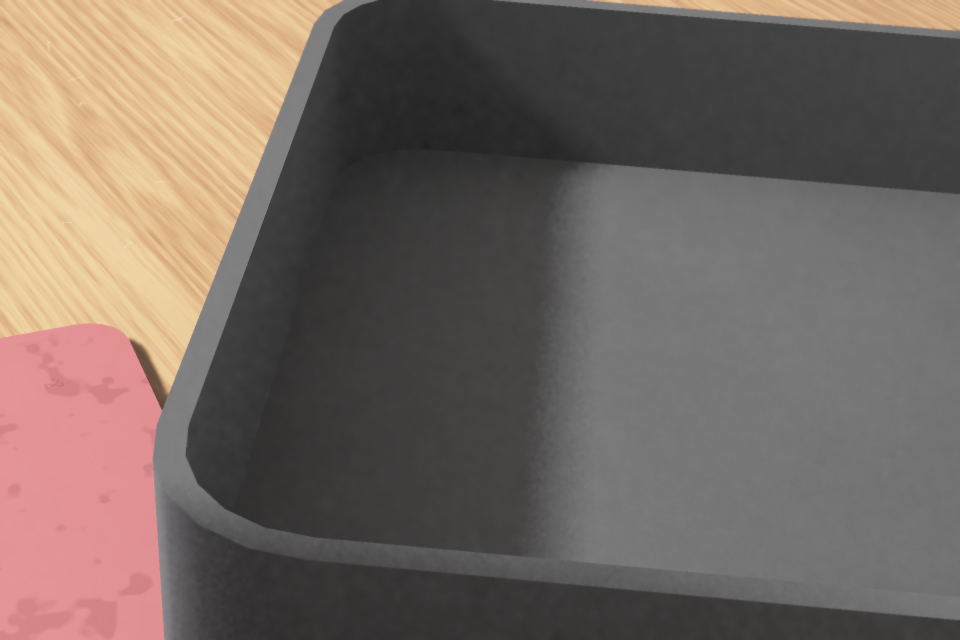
(1) Work out how far the spot at (666,146) is from the camera's viewpoint. Give it in mm. Digits only.
Solution: 387
(2) Camera-wise, the spot at (180,627) or the spot at (812,279), which is closer?
Solution: spot at (180,627)
(3) Which one is less deep in the scene, the spot at (580,23) or the spot at (574,383)?
Solution: spot at (574,383)
(4) I'd like the distance from the camera to the spot at (847,448). Give it in mm. Digits only.
Solution: 304
